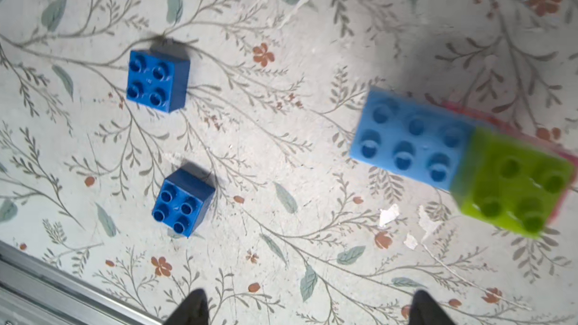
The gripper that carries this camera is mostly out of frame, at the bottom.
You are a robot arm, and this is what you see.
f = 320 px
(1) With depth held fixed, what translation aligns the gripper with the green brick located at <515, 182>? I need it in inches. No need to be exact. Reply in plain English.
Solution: Move the gripper 3 in to the right and 1 in up.
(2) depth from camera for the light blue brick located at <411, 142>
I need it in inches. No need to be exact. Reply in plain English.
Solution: 6 in.
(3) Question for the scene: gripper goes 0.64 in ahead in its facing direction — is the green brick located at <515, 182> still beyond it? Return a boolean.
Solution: True
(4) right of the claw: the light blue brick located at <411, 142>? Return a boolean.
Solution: True
